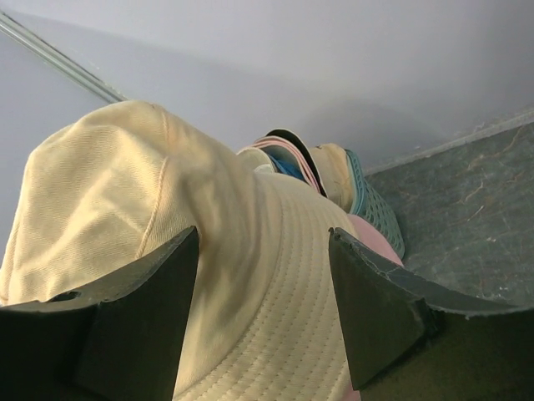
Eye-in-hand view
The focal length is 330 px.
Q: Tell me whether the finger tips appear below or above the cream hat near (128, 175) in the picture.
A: Below.
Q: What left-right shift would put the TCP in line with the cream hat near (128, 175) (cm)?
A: 6.8 cm to the left.
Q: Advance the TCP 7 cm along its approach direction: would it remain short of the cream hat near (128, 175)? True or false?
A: False.
